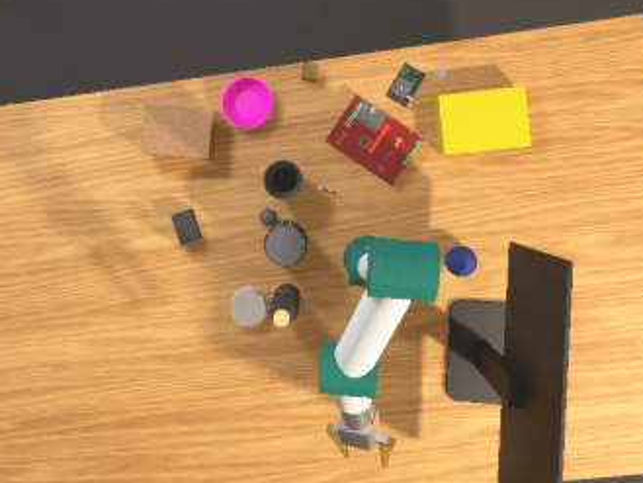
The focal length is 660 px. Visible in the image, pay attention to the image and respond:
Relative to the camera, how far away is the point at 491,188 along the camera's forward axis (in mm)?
1471

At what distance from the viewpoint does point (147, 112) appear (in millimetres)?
1379

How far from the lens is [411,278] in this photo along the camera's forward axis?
83.5cm

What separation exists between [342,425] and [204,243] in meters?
0.562

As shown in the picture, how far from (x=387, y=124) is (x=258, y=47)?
808 millimetres

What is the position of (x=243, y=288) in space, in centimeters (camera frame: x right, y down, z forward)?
(-17.5, 10.3, 147.5)

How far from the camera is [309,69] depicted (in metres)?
1.413

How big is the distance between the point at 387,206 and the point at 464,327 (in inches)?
12.12

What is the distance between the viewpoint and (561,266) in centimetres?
105.6

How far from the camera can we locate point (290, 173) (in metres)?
1.464

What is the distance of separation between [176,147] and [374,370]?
67.2cm

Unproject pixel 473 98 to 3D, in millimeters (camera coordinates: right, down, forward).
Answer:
(320, -302, 1399)

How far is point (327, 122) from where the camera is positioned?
145.7 cm

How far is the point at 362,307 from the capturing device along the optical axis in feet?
2.994
